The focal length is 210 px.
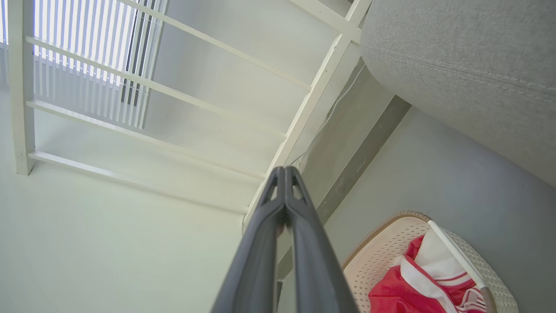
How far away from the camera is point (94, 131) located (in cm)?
81.3

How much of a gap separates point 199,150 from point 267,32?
59.4 cm

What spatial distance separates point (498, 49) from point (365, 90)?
616 mm

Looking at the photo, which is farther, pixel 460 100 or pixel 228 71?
pixel 228 71

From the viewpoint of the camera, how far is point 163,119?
0.919 metres

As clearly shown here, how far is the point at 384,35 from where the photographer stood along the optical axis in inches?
11.82

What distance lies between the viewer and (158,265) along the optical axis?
77.7 centimetres

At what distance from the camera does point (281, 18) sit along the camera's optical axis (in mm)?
817

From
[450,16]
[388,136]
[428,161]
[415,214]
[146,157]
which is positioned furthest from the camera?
[146,157]

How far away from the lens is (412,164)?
0.553m

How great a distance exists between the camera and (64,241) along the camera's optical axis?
26.64 inches

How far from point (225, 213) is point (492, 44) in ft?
3.073

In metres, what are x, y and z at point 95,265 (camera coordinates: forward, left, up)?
(0.694, 0.635, -0.385)

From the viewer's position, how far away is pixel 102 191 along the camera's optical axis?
77.3 cm

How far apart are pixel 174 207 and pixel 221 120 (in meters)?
0.418

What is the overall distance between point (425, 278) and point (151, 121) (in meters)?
1.053

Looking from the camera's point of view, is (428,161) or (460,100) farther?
(428,161)

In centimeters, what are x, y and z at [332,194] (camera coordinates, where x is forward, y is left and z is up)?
(74.2, -18.9, -13.9)

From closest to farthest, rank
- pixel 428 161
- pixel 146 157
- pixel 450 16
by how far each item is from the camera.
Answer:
pixel 450 16
pixel 428 161
pixel 146 157

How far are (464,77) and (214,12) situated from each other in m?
0.859

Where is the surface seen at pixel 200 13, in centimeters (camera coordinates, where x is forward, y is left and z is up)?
(77.6, 29.3, 52.9)

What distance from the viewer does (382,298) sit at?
43.0cm

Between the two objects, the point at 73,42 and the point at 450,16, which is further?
the point at 73,42
